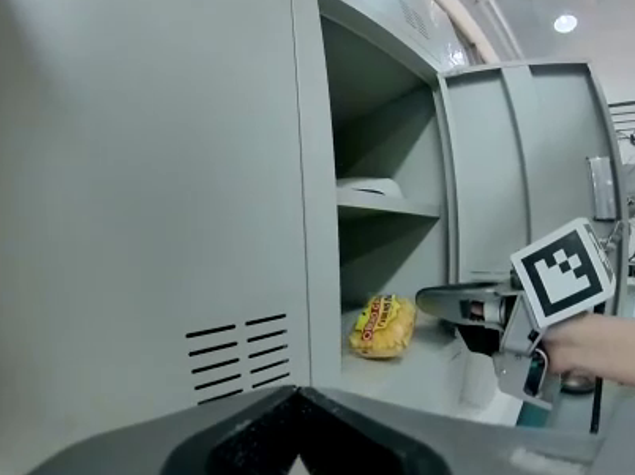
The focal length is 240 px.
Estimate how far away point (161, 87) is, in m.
0.10
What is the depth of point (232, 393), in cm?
13.7
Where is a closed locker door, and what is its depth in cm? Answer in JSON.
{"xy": [150, 179], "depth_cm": 10.7}
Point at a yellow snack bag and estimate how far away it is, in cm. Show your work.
Pixel: (383, 327)
Edge pixels: (351, 327), (413, 327)
Size in the image = 413 - 351 = 62 px
True size ≈ 7.8 cm
Depth = focal length · true size / size in the image = 240 · 7.8 / 62 = 30.2 cm
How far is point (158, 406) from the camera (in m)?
0.11
